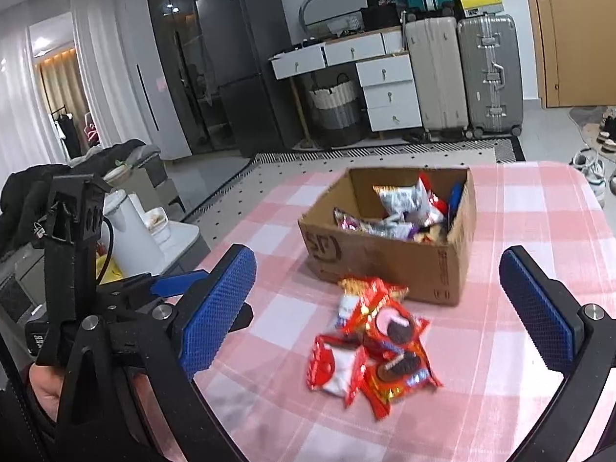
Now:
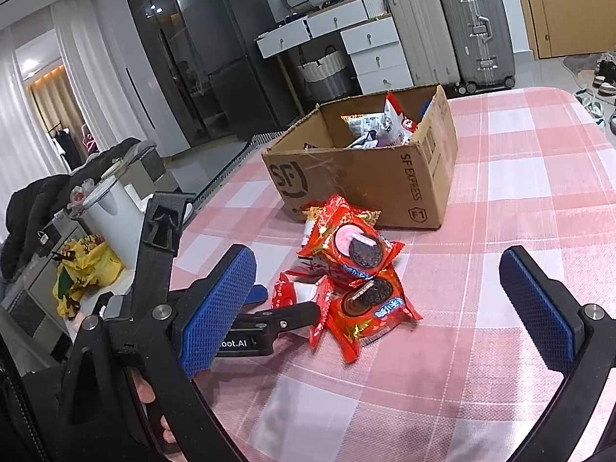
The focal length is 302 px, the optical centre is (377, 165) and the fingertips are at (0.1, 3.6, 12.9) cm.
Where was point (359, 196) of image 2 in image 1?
[391, 273]
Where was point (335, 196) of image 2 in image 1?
[374, 276]
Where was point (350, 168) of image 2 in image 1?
[388, 251]
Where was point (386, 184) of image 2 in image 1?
[419, 270]
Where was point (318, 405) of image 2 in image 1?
[348, 449]
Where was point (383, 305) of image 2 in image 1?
[412, 374]
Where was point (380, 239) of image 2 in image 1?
[411, 319]
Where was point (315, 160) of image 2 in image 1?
[354, 239]
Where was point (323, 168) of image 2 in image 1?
[361, 247]
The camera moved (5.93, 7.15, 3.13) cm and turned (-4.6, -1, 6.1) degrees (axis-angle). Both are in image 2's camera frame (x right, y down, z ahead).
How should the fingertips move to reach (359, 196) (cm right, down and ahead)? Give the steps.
In image 1: (391, 273)
Lens distortion: too large to triangulate
Estimated depth ≈ 35.4 cm
Right of the camera = (x − centre x) × depth / focal length = (359 − 377) × 35.4 / 302 = -2.1 cm
Down from the camera = (y − centre y) × depth / focal length = (196 − 165) × 35.4 / 302 = 3.6 cm
From the fingertips = (right, down, depth) − fingertips = (-2.1, 3.6, 35.4) − (0.1, 3.6, 12.9) = (-2.2, 0.0, 22.5) cm
Is that point where the fingertips would close? no
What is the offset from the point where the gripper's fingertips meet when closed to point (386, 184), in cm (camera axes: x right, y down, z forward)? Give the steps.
In image 1: (419, 270)
Lens distortion: too large to triangulate
Estimated depth ≈ 32.8 cm
Right of the camera = (x − centre x) × depth / focal length = (386 − 377) × 32.8 / 302 = 1.0 cm
Down from the camera = (y − centre y) × depth / focal length = (184 − 165) × 32.8 / 302 = 2.1 cm
From the fingertips = (right, down, depth) − fingertips = (1.0, 2.1, 32.8) − (0.1, 3.6, 12.9) = (0.9, -1.5, 19.9) cm
Is that point where the fingertips would close? no
